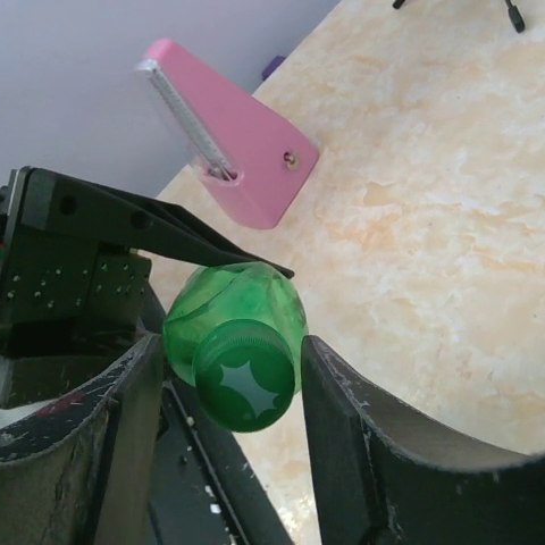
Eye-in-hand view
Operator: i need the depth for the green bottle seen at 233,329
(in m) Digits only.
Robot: 0.146
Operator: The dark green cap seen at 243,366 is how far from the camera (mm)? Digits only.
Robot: 141
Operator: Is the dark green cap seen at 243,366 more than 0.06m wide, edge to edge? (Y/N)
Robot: N
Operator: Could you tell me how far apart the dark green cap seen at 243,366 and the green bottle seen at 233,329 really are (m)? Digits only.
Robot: 0.012
